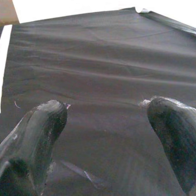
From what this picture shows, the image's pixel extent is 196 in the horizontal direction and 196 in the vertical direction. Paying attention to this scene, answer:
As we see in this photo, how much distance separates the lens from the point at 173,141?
0.07m

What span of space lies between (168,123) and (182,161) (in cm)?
1.7

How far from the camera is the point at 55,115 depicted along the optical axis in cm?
7.9

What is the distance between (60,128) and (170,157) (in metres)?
0.06

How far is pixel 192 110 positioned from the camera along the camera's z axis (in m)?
0.07

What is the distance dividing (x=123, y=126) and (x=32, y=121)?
18.9cm

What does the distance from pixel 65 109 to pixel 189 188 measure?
6.9cm

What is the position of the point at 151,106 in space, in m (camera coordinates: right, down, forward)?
(0.031, 0.005, 0.097)

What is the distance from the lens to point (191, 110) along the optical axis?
74 mm

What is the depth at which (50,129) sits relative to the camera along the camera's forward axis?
0.07 meters

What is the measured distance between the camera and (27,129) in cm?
6.4

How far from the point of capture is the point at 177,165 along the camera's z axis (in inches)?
2.92

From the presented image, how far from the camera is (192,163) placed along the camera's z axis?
0.06m

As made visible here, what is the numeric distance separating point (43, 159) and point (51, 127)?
1.4 cm

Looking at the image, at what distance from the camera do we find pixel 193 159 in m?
0.06

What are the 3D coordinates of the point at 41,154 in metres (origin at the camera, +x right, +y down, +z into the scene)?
(-0.023, 0.023, 0.065)

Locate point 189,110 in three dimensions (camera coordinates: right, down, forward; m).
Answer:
(0.040, 0.005, 0.073)

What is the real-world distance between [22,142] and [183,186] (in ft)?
0.23
